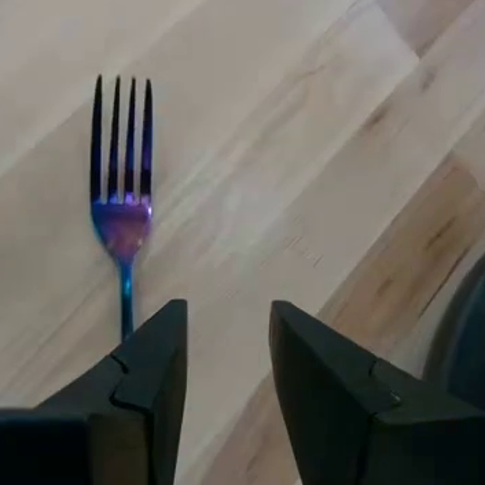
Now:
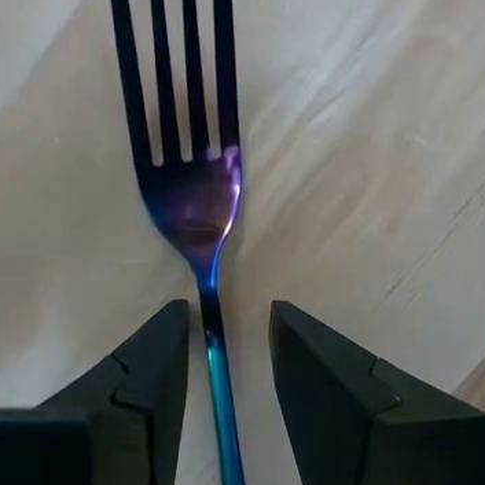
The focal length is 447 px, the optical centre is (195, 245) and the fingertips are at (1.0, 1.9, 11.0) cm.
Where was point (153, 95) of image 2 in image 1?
[105, 164]
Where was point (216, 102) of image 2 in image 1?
[140, 170]
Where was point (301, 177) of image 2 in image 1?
[183, 222]
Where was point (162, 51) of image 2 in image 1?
[114, 141]
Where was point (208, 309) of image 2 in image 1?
[124, 294]
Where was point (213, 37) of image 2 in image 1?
[142, 132]
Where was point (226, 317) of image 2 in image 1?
[133, 301]
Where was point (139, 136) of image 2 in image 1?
[95, 184]
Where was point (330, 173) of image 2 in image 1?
[199, 222]
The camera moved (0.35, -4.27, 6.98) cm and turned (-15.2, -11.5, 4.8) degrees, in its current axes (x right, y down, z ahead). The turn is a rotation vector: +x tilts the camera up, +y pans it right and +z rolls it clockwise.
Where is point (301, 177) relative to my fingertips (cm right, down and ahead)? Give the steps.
Match in image 1: (183, 222)
Lens distortion: small
Corrected for the turn = (183, 222) rotated by (15.2, 11.5, -4.8) degrees = (268, 94)
Parallax in y = 94 - 177 = -83 px
Pixels from centre = 94 - 245 = -151 px
Depth = (focal length * move down - pixels from centre * move ahead) / parallax = (447 * (-4.27) - (-151) * 6.98) / (-83) = (-1908.69 - (-1053.98)) / (-83) = -854.71 / (-83) = 10.3 cm
Right of the camera = (x - centre x) * depth / focal length = (301 - 195) * 10.3 / 447 = 2.4 cm
Down from the camera = (y - centre y) * depth / focal length = (177 - 245) * 10.3 / 447 = -1.6 cm
Offset = (right, down, depth) - fingertips = (2.4, -1.6, 10.3) - (1.0, 1.9, 11.0) = (1.4, -3.5, -0.7) cm
Would the fingertips close on that exact spot? no
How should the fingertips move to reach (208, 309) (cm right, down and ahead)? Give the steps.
Match in image 1: (124, 294)
Lens distortion: small
Corrected for the turn = (124, 294) rotated by (15.2, 11.5, -4.8) degrees = (214, 176)
Parallax in y = 176 - 309 = -133 px
Pixels from centre = 176 - 245 = -69 px
Depth = (focal length * move down - pixels from centre * move ahead) / parallax = (447 * (-4.27) - (-69) * 6.98) / (-133) = (-1908.69 - (-481.62)) / (-133) = -1427.07 / (-133) = 10.7 cm
Right of the camera = (x - centre x) * depth / focal length = (208 - 195) * 10.7 / 447 = 0.3 cm
Down from the camera = (y - centre y) * depth / focal length = (309 - 245) * 10.7 / 447 = 1.5 cm
Offset = (right, down, depth) - fingertips = (0.3, 1.5, 10.7) - (1.0, 1.9, 11.0) = (-0.7, -0.4, -0.3) cm
Would the fingertips close on that exact spot? yes
